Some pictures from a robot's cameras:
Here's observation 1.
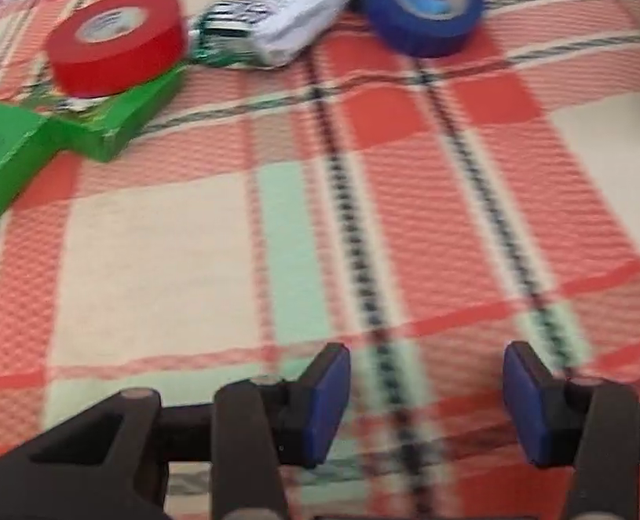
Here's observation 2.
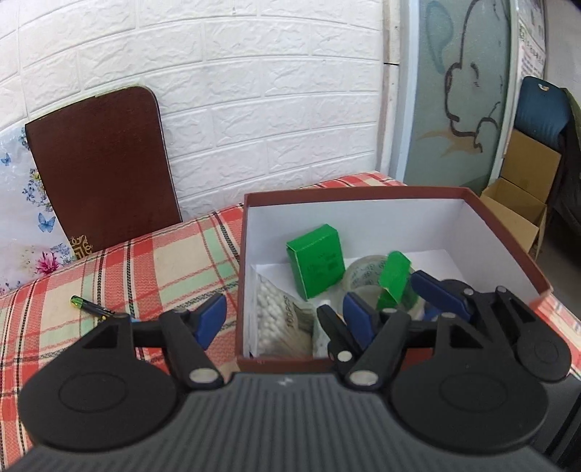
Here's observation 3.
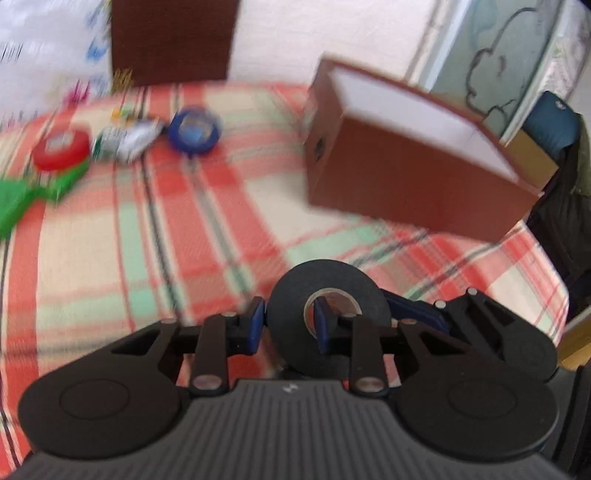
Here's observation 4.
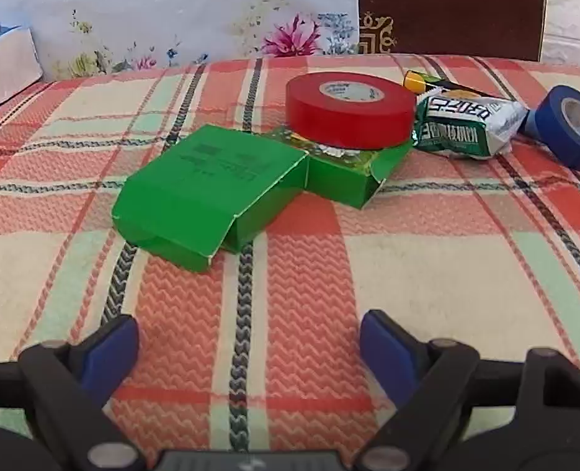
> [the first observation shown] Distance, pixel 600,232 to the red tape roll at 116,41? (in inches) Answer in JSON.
{"answer_in": 8.7}
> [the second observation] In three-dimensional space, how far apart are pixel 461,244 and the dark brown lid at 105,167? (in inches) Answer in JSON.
{"answer_in": 20.6}
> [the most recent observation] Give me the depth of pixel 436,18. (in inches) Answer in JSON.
{"answer_in": 15.9}
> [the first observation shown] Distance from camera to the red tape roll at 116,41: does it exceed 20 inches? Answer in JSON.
{"answer": false}
